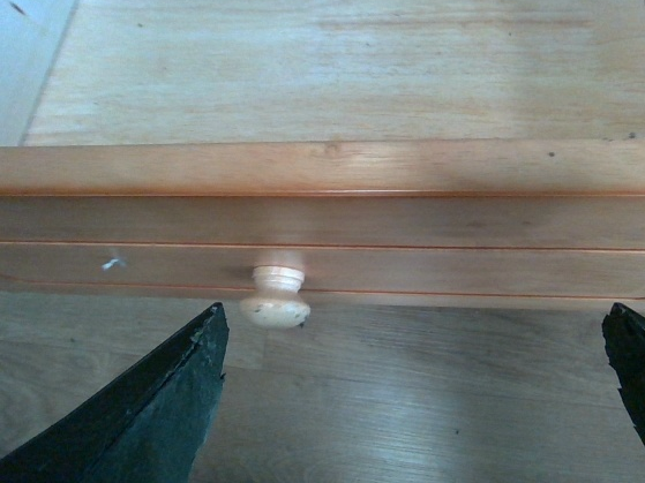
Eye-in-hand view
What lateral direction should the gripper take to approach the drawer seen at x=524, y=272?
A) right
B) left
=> A
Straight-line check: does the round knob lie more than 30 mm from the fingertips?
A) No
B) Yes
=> B
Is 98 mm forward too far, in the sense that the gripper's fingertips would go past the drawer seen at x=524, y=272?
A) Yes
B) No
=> A
